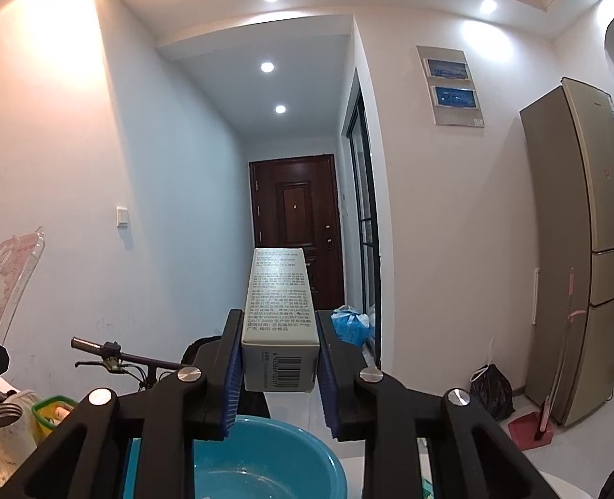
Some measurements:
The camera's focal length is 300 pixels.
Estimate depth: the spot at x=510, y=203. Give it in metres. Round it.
1.3

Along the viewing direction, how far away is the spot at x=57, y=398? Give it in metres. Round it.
0.4

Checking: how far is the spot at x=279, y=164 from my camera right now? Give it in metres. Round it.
4.0

